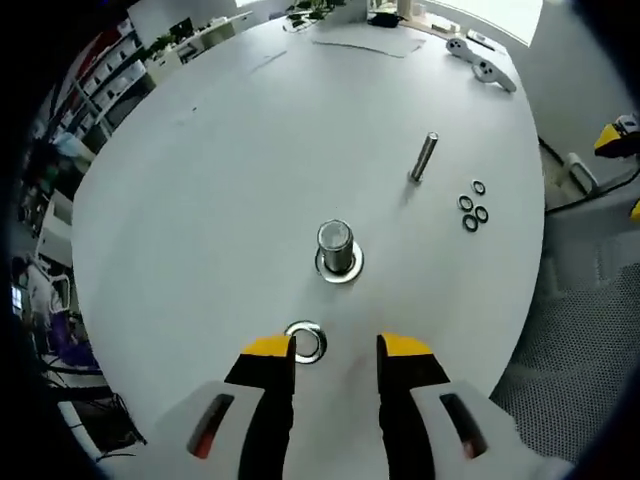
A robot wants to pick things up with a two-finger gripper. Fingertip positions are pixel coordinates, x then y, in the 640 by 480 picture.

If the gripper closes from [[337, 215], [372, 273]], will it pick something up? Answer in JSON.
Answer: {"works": true}

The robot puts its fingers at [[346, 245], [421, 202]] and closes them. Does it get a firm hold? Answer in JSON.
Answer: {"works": false, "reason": "finger_hits_object"}

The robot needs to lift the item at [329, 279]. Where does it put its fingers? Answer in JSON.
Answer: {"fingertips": [[314, 293], [362, 217]]}

